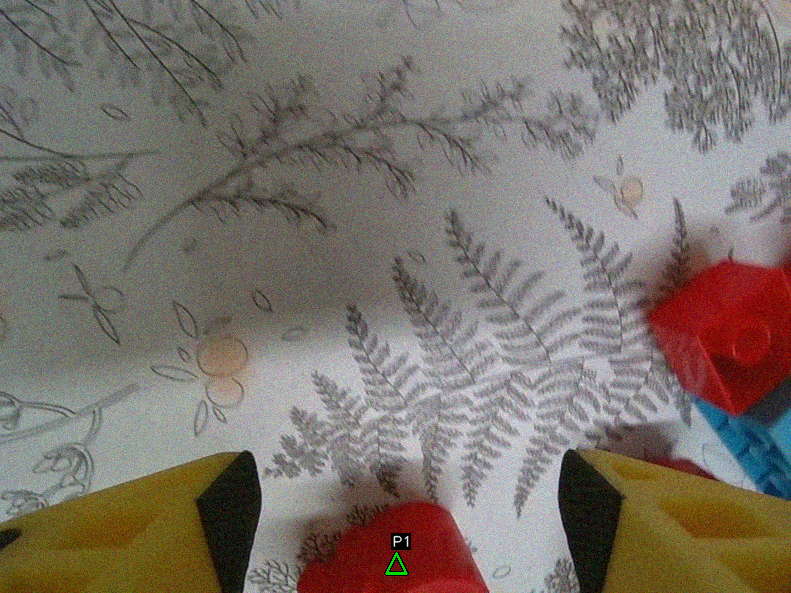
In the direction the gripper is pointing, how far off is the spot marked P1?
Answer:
1.4 cm.
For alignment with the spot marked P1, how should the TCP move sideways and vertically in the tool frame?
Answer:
Left 0.3 cm, down 4.8 cm.
